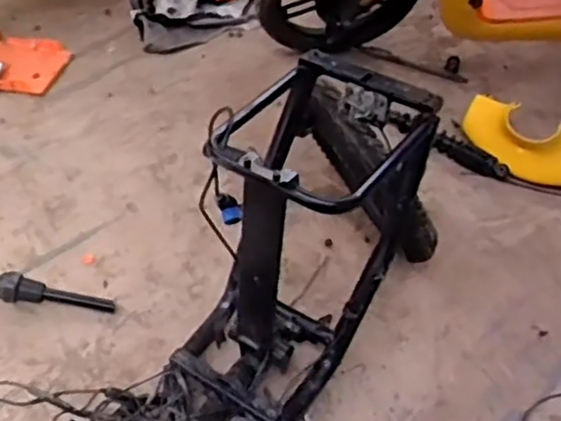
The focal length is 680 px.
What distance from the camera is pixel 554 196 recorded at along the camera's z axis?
1.460m

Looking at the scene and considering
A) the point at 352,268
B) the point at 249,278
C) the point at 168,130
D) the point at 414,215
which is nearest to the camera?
the point at 249,278

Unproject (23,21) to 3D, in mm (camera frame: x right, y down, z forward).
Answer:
(-649, -473, 1734)

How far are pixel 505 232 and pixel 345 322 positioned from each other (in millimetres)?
519

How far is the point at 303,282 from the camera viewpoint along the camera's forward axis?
1.222 meters

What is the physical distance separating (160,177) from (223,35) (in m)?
0.547

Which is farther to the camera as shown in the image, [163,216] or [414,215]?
[163,216]

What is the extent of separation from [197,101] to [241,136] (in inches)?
5.70

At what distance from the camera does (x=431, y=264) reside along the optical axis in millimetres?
1266

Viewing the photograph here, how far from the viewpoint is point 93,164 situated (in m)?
1.368

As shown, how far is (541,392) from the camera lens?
3.630 ft

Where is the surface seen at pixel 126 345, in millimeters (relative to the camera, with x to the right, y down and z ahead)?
(-249, 218, 1080)

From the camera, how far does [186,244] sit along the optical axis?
126.8 centimetres

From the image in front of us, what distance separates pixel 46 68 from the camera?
1588mm

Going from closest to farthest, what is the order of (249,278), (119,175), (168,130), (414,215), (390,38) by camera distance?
(249,278) → (414,215) → (119,175) → (168,130) → (390,38)

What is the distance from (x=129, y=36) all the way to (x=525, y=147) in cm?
97.1

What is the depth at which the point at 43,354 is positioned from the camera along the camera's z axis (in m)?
1.067

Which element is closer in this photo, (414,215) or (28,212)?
(414,215)

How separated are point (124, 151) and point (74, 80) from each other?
11.25 inches

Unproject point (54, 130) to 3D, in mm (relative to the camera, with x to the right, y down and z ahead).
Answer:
(-484, -169, 1456)

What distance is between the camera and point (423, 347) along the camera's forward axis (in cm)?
115.1

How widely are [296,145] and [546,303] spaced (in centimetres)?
59.3

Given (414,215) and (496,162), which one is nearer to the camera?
(414,215)
